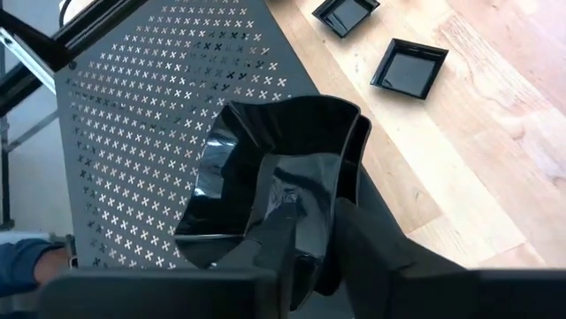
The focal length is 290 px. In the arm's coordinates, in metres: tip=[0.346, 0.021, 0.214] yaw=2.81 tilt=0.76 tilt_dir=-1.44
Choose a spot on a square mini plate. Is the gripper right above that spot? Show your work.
Square mini plate: at (411, 62)
Going straight down, the gripper lands at: (374, 235)
Offset right in the image ≈ 0.058 m
Offset up in the image ≈ 0.188 m
Image right, in the arm's axes = (cos(yaw), sin(yaw)) = (cos(2.81), sin(2.81)) = (-0.946, 0.326)
Image up, in the arm's axes = (-sin(yaw), cos(yaw)) = (-0.326, -0.946)
Move = offset right · image right + offset up · image up = 0.058 · (-0.946, 0.326) + 0.188 · (-0.326, -0.946) = (-0.116, -0.159) m
Goal = tip + move = (0.346, 0.021) + (-0.116, -0.159) = (0.230, -0.138) m
Distance to move = √((-0.116)² + (-0.159)²) = 0.197 m
Lined up (within 0.02 m)? 0.197 ≥ 0.02, so no
